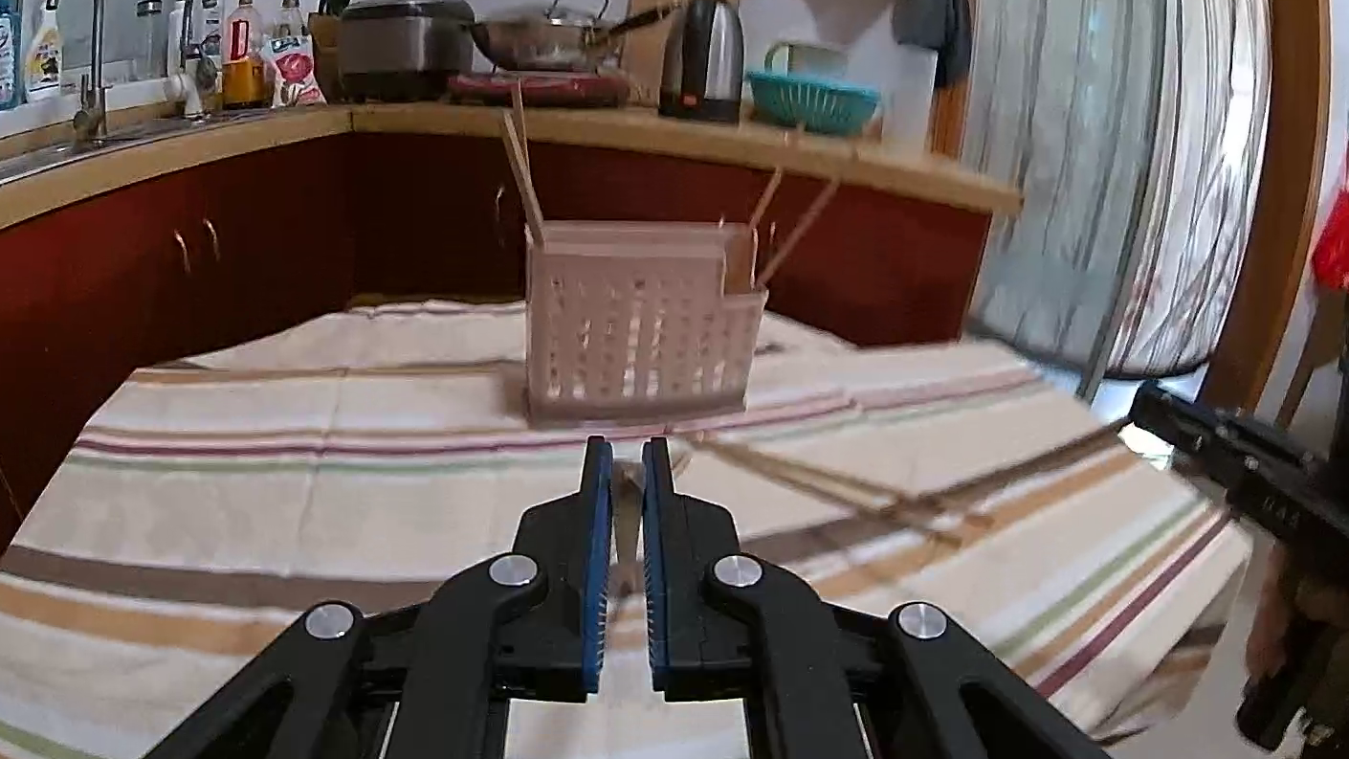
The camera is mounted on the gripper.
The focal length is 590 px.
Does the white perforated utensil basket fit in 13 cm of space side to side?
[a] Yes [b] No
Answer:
[b]
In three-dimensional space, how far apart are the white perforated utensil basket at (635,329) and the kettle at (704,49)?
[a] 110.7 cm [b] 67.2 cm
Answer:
[b]
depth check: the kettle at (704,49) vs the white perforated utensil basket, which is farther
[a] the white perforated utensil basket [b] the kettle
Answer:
[b]
